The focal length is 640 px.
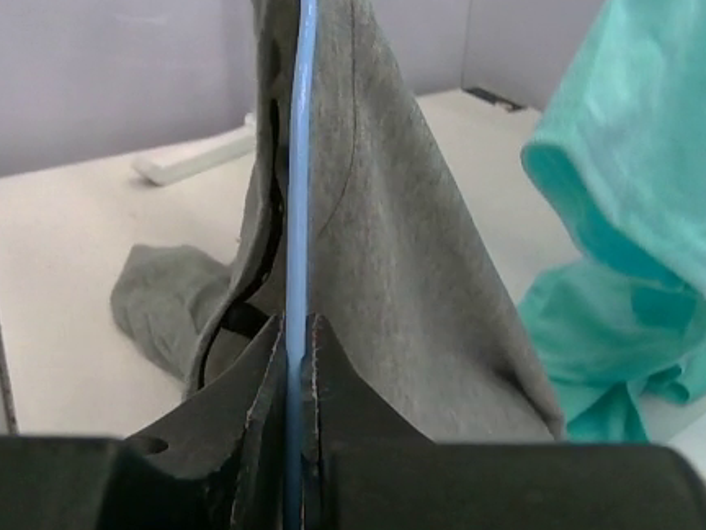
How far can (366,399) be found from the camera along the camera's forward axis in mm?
95

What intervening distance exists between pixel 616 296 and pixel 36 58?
628 mm

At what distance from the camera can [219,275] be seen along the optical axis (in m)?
0.491

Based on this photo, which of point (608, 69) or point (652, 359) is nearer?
point (608, 69)

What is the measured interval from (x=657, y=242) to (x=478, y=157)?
0.512 metres

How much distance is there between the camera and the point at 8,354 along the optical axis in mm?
448

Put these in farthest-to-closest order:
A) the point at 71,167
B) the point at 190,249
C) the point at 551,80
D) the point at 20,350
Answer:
the point at 551,80
the point at 71,167
the point at 190,249
the point at 20,350

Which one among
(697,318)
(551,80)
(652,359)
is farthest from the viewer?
(551,80)

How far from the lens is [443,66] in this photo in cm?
96.4

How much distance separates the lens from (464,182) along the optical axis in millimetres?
696

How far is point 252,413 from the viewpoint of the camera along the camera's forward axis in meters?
0.088

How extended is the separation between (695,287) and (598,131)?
0.347 feet

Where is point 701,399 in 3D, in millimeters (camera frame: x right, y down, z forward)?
(230, 89, 429)

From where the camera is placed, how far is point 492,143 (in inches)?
30.95

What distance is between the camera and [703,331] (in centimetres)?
34.5

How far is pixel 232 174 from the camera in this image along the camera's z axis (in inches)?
27.79

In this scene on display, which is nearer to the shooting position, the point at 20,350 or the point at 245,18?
the point at 20,350

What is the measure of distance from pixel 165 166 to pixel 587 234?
1.721ft

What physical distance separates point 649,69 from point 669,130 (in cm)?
3.3

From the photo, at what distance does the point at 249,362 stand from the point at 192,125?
74.8 centimetres

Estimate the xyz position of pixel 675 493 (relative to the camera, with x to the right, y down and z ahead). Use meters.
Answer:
(0.017, 0.012, 0.035)

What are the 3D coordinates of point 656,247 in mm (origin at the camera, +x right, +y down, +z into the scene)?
(119, -7, 255)

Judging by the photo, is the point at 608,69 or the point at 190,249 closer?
the point at 608,69
